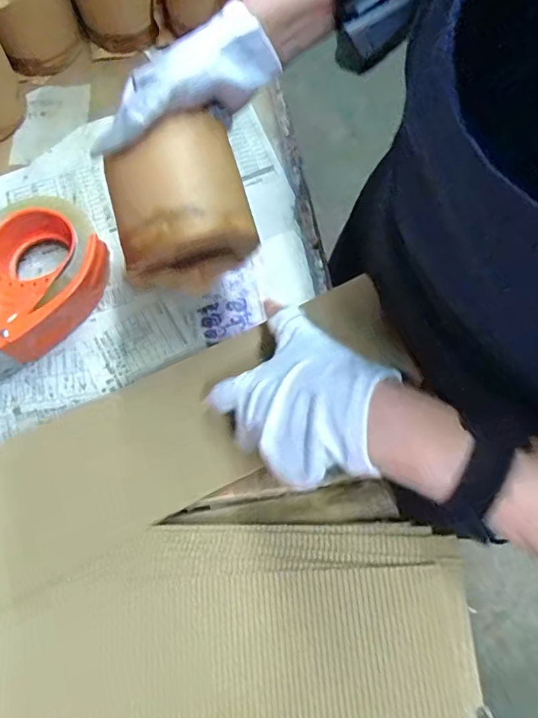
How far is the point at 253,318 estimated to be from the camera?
49.0 cm

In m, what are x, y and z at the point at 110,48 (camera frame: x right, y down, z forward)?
(-0.194, -0.382, 0.562)

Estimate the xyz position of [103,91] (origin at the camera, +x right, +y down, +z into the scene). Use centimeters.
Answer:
(-20.1, -32.4, 56.1)

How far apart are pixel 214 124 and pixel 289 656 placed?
1.302 ft

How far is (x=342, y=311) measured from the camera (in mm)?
414

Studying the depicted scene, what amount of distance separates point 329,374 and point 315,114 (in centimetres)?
151.9

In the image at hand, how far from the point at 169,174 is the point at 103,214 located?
205mm

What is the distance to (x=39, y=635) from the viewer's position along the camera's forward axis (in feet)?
1.34

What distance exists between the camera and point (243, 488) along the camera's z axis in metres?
0.46

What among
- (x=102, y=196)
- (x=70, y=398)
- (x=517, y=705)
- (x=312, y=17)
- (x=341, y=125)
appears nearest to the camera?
(x=312, y=17)

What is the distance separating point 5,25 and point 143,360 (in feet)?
1.29

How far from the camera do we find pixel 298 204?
20.58 inches

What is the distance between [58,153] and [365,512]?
0.48m

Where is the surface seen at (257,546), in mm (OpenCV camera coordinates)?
(-11, 145, 434)

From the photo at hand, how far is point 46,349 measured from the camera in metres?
0.47

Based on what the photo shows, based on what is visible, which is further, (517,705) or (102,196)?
(517,705)

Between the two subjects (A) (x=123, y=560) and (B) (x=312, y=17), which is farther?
(A) (x=123, y=560)

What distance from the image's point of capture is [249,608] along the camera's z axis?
42.5 cm

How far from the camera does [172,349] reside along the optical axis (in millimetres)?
478

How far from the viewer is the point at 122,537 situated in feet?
1.41

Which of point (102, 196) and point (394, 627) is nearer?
point (394, 627)

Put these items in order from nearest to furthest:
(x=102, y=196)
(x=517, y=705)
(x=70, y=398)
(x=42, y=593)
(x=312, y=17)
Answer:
(x=312, y=17), (x=42, y=593), (x=70, y=398), (x=102, y=196), (x=517, y=705)

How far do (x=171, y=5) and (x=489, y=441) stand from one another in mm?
535
